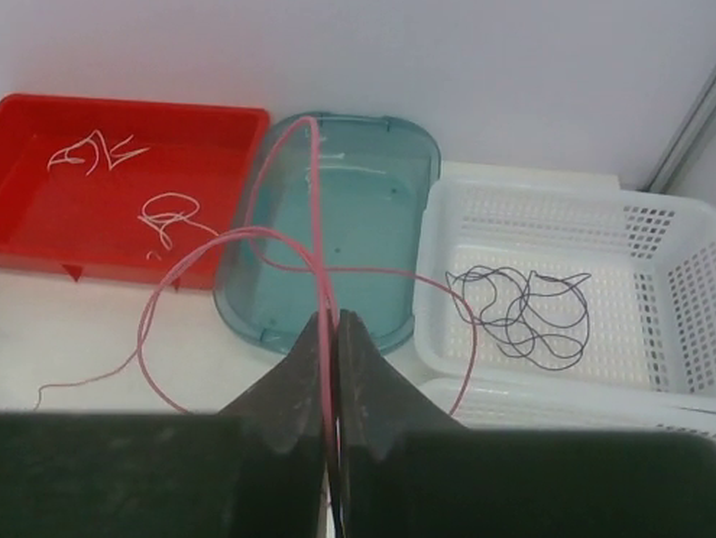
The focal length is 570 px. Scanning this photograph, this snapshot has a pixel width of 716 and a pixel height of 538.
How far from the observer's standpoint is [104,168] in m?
0.868

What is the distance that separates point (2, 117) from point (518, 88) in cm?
77.3

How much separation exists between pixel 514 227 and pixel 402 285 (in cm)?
16.8

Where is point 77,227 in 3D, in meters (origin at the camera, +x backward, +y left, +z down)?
(-0.804, 0.410, -0.060)

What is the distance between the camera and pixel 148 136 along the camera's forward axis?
882mm

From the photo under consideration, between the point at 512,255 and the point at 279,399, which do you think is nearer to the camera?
the point at 279,399

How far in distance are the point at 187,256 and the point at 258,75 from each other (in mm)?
274

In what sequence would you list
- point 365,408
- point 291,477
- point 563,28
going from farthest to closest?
point 563,28, point 365,408, point 291,477

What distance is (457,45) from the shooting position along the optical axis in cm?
70.6

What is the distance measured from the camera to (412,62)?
0.736 meters

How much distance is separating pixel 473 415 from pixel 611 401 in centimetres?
13.2

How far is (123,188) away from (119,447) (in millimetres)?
892

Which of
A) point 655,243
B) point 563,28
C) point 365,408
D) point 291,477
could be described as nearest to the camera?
point 291,477

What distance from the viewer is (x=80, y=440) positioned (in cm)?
3.2

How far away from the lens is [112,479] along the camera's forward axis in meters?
0.031

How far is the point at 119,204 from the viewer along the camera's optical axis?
826mm

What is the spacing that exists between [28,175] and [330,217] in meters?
0.491

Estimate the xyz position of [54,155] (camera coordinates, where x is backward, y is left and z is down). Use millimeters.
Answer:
(-888, 493, -184)

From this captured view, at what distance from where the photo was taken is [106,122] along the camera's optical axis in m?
0.869

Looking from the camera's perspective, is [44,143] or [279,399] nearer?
[279,399]

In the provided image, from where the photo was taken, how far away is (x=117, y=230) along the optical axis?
799 millimetres

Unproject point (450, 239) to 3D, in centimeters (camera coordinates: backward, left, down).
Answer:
(-75.2, -12.2, -3.9)

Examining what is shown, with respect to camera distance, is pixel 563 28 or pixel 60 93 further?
pixel 60 93
